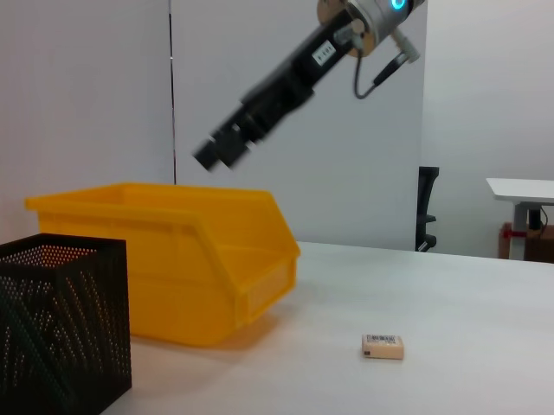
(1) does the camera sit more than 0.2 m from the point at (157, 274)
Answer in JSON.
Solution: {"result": true}
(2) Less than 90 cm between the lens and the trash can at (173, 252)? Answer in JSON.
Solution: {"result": true}
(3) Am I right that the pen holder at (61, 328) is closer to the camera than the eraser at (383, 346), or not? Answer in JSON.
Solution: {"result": true}
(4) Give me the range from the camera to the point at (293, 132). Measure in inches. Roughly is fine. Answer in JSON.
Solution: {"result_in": 33}
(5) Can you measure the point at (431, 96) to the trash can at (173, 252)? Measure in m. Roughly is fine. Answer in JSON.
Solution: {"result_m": 2.38}
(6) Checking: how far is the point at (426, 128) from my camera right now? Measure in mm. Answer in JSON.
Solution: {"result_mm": 2605}
